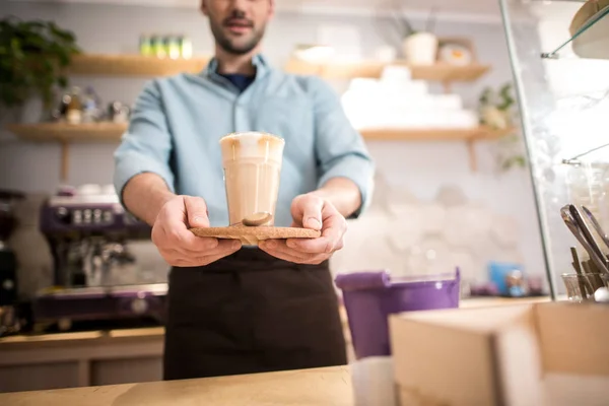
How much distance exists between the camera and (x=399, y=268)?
2.95 metres

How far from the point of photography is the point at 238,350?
113 cm

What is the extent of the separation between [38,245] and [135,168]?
201cm

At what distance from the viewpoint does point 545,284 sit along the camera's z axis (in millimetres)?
2938

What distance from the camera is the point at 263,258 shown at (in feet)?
4.01

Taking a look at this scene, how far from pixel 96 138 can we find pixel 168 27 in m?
0.95

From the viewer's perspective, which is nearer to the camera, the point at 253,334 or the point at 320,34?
the point at 253,334

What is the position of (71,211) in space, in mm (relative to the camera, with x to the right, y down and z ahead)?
(-1217, 45, 2217)

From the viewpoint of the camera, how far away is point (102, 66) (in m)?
2.75

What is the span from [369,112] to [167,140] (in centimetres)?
170

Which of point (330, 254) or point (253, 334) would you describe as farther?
point (253, 334)

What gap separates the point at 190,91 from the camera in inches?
57.0

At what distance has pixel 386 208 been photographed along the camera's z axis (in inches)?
119

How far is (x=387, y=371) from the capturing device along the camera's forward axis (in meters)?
0.47

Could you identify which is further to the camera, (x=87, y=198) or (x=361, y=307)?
(x=87, y=198)

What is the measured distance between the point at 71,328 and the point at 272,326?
4.35ft

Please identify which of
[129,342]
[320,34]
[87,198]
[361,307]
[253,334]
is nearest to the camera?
[361,307]

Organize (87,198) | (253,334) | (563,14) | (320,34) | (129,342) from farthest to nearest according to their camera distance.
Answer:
(320,34)
(87,198)
(129,342)
(253,334)
(563,14)

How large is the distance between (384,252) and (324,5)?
1890 mm

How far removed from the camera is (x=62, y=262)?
2.32 metres

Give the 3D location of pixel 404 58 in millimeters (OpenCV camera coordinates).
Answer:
(760, -1100, 3227)

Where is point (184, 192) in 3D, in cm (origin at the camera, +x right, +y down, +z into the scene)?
(-38, -3, 132)

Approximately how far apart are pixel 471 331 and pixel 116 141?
2882mm
